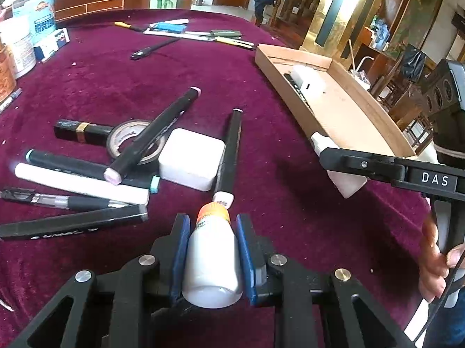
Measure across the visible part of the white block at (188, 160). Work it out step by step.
Physical size ~ 4.9 cm
Edge pixels: (182, 184), (197, 133)
Apparent size = sqrt((197 - 182)**2 + (184 - 133)**2) = 53 px
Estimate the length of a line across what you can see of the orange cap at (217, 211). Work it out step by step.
Physical size ~ 1.7 cm
Edge pixels: (199, 211), (228, 212)
Apparent size = sqrt((228 - 199)**2 + (212 - 211)**2) = 29 px
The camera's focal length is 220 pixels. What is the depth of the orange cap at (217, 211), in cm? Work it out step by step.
Depth = focal length * physical size / apparent size = 220 * 1.7 / 29 = 12.9 cm
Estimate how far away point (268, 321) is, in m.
0.126
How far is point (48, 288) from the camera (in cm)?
10.7
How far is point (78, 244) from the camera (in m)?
0.136
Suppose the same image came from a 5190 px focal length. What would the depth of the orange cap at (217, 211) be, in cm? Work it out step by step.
Depth = focal length * physical size / apparent size = 5190 * 1.7 / 29 = 304.2 cm
